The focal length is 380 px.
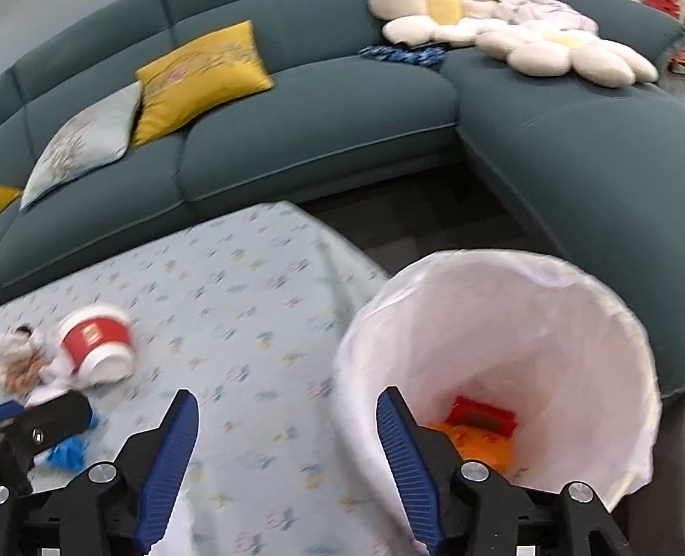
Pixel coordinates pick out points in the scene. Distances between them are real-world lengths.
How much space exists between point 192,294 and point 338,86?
0.703 m

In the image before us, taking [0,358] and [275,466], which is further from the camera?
[0,358]

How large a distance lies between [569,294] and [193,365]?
1.184 ft

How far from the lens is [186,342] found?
14.22 inches

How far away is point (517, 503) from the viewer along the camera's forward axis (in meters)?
0.068

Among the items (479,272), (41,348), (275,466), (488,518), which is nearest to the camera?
(488,518)

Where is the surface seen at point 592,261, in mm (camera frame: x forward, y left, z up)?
(479, -371, 30)

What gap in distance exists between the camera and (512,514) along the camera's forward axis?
0.064 m

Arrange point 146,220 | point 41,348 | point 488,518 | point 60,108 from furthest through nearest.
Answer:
point 60,108 > point 146,220 > point 41,348 > point 488,518

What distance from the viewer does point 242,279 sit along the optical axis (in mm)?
409

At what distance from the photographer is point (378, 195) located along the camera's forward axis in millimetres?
1215

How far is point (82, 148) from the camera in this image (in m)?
0.868

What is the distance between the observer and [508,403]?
43.7 cm

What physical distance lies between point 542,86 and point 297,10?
872mm

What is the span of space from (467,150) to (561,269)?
24.23 inches

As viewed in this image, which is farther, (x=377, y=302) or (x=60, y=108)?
(x=60, y=108)

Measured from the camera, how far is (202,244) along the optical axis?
1.550 ft

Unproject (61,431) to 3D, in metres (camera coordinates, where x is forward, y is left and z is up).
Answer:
(0.114, 0.111, -0.061)

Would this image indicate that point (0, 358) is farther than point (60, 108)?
No

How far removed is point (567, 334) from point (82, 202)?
41.52 inches

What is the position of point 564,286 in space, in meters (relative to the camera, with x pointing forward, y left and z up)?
(0.307, -0.203, -0.004)

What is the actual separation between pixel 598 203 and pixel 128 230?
0.986 metres

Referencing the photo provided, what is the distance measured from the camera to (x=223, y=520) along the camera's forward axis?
0.232 meters
